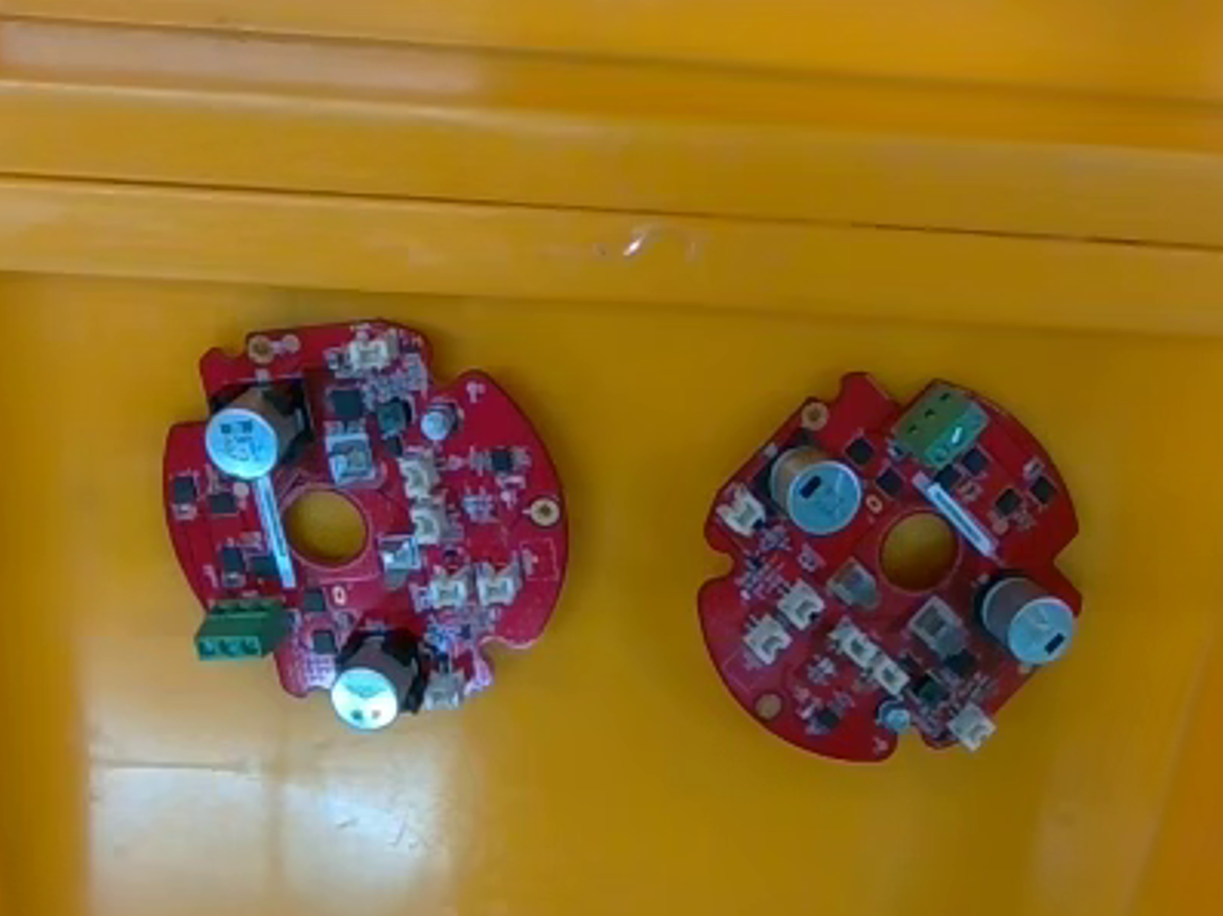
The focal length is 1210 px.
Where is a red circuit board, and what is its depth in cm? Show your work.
Location: (809, 640)
Endpoints: (769, 728), (1004, 408)
Apparent size = √((1004 - 769)² + (728 - 408)²) = 397 px
Real size ≈ 9.1 cm
Depth = focal length × real size / apparent size = 1210 × 9.1 / 397 = 27.7 cm
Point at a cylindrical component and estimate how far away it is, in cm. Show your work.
Location: (1024, 619)
Endpoints: (984, 595), (1067, 647)
Apparent size = √((1067 - 984)² + (647 - 595)²) = 98 px
Real size ≈ 2.1 cm
Depth = focal length × real size / apparent size = 1210 × 2.1 / 98 = 25.9 cm
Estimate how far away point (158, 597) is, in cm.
28.0
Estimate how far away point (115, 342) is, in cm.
25.9
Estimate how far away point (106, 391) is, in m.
0.263
